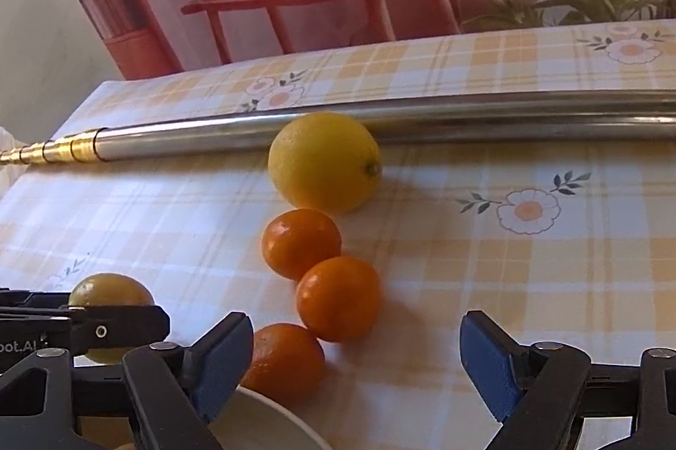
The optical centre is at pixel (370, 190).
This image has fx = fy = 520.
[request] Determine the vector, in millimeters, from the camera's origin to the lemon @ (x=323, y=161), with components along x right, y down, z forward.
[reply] (-16, -19, 255)
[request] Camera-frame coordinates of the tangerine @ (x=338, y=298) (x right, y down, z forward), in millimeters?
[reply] (-7, 40, 210)
